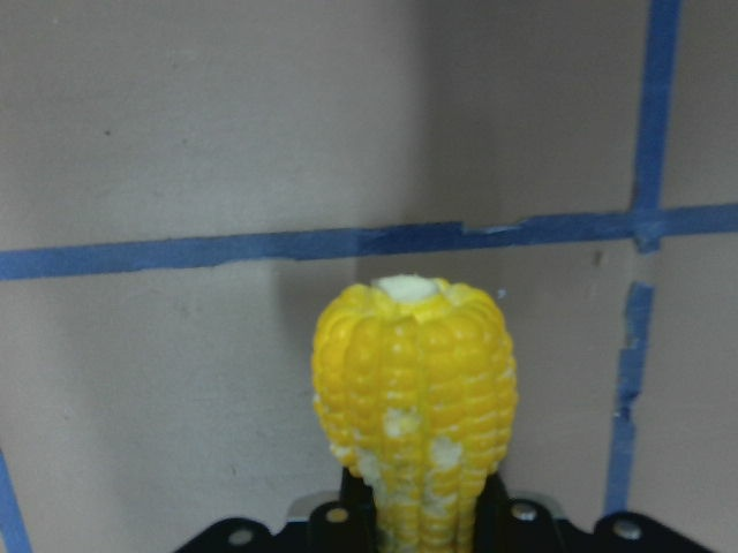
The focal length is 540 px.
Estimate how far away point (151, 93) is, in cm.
17.0
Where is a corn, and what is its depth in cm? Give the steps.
Position in the image: (416, 400)
Opposite edges: (317, 414), (513, 414)
Size in pixels = 513 - 317 = 196 px
Real size: about 4.9 cm
Distance from the camera = focal length * real size / size in pixels = 540 * 4.9 / 196 = 13.5 cm
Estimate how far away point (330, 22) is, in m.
0.166
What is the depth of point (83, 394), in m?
0.202
